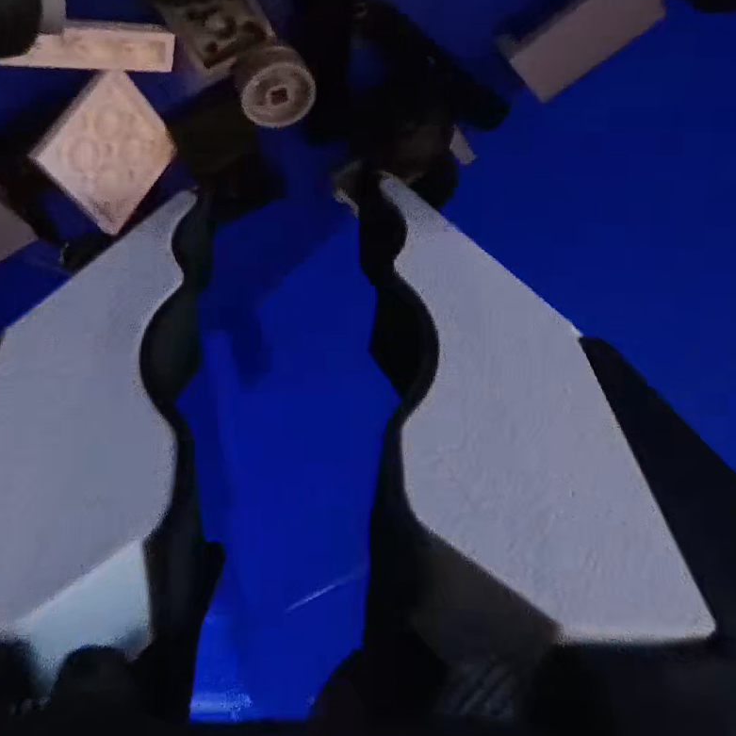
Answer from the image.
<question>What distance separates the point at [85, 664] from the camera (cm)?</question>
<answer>6.2 cm</answer>
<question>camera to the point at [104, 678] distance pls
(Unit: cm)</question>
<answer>6.1 cm</answer>
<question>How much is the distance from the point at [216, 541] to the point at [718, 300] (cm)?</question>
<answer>11.8 cm</answer>
